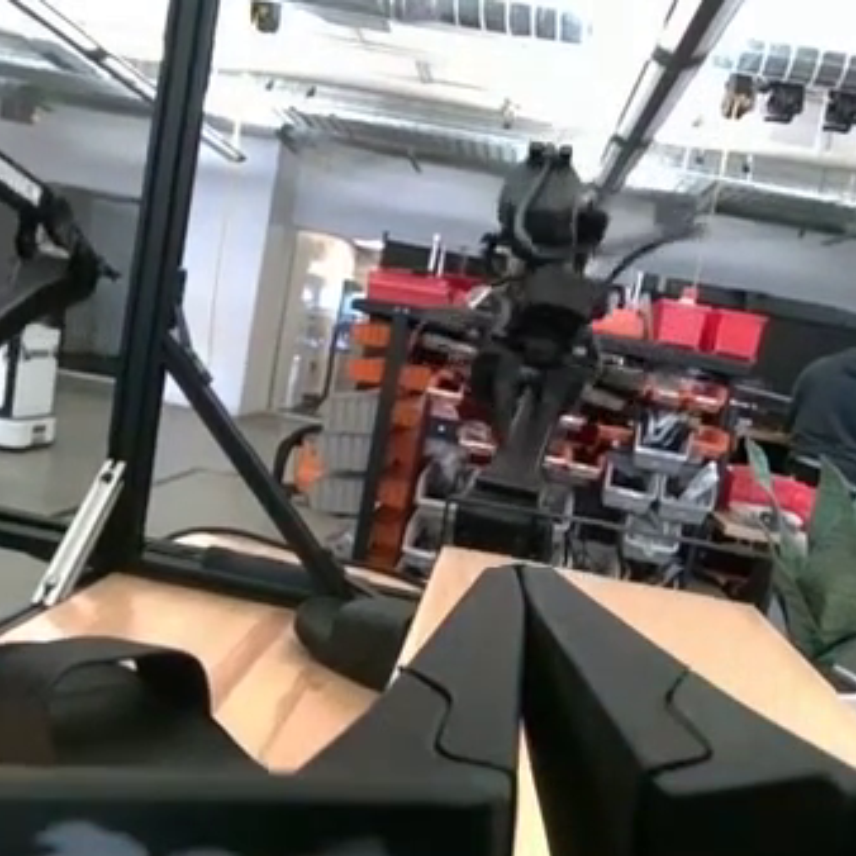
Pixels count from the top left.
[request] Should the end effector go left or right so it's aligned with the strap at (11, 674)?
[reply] left
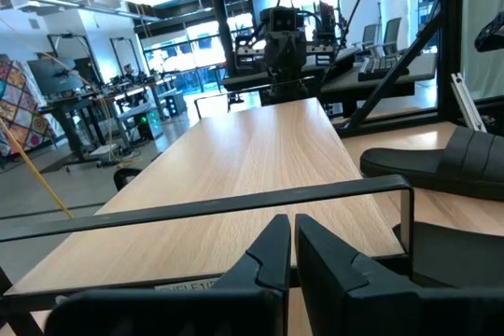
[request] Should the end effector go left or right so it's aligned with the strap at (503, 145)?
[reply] right
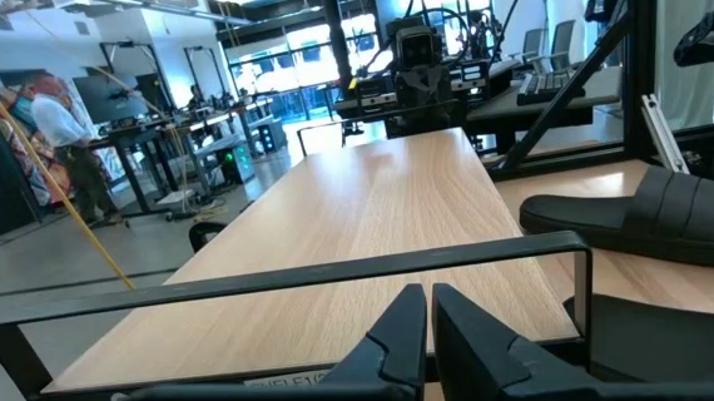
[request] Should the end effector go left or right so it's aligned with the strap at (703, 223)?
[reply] right
